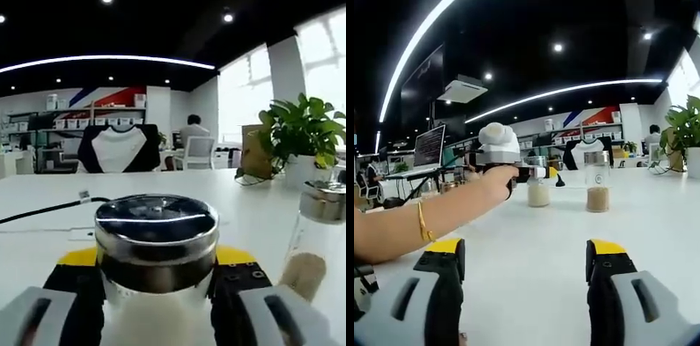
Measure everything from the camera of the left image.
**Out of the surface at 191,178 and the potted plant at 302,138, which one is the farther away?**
The surface at 191,178.

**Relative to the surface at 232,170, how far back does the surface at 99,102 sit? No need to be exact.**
3.4 m.

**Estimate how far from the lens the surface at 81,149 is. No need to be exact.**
1.0 m.

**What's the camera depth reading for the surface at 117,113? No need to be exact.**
4.5 m.

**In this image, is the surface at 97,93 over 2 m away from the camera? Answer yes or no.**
Yes.

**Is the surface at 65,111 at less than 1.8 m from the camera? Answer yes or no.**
No.

